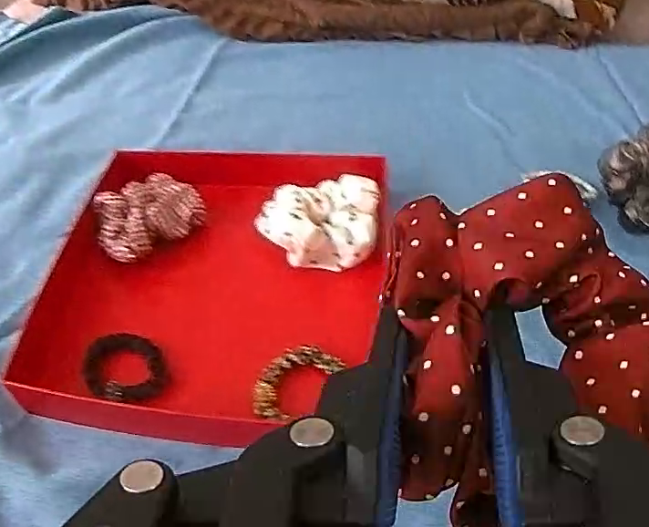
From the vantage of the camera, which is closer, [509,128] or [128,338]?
[128,338]

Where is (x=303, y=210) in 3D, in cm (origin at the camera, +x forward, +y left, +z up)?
(40.2, 1.5, 3.8)

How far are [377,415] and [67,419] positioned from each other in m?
0.29

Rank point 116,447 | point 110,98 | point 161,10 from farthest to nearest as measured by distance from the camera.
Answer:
point 161,10 > point 110,98 > point 116,447

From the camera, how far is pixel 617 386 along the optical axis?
0.340 feet

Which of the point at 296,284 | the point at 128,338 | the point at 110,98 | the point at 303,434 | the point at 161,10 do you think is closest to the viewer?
the point at 303,434

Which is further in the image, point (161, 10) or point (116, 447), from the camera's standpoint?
point (161, 10)

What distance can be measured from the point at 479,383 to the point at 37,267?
15.94 inches

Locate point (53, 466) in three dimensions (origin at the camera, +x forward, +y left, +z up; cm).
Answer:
(28.7, 16.4, -12.2)

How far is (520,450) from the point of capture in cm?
7.6

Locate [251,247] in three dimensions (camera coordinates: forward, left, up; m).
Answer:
(0.416, 0.055, 0.011)

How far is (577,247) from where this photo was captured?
114mm

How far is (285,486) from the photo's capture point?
0.249 ft

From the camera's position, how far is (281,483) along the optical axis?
7.6cm

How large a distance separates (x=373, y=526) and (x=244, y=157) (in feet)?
1.30

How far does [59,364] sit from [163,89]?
1.167 feet

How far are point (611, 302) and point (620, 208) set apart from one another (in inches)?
14.43

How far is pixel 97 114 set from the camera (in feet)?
1.85

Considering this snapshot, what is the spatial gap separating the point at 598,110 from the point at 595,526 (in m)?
0.56

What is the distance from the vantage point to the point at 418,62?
0.61 m

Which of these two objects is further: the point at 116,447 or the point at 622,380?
the point at 116,447

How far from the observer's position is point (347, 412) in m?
0.09

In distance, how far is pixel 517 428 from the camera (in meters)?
0.08
